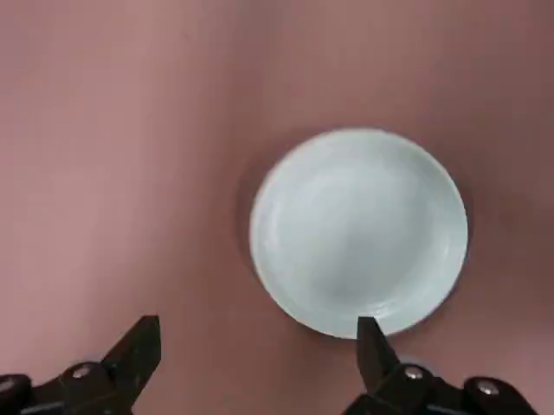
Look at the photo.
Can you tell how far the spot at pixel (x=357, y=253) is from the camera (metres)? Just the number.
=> 0.340
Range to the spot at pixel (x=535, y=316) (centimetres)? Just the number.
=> 33.5
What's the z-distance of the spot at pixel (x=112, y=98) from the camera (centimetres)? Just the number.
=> 35.5
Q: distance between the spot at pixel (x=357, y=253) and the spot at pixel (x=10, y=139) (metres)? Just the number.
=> 0.402
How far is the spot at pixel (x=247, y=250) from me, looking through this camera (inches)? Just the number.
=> 14.2
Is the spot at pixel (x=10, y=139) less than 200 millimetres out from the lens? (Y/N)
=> N.
